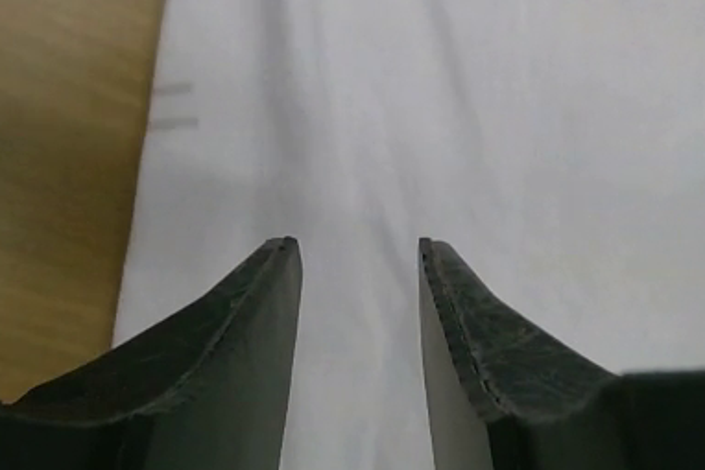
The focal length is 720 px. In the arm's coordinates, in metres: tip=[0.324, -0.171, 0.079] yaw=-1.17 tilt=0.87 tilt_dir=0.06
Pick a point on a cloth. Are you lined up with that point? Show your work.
Cloth: at (593, 4)
Going straight down, the gripper lands at: (284, 215)
Gap right in the picture ≈ 0.103 m
Gap up in the picture ≈ 0.065 m
Picture right, in the arm's axes = (cos(yaw), sin(yaw)) = (cos(-1.17), sin(-1.17)) = (0.390, -0.921)
Picture up, in the arm's axes = (-sin(yaw), cos(yaw)) = (0.921, 0.390)
Move = gap right * picture right + gap up * picture up = 0.103 * (0.390, -0.921) + 0.065 * (0.921, 0.390) = (0.100, -0.070) m
Target = tip + move = (0.324, -0.171) + (0.100, -0.070) = (0.424, -0.241) m
Length of the move = sqrt(0.100^2 + (-0.070)^2) = 0.122 m
Lined up (within 0.02 m)? 0.122 >= 0.02, so no
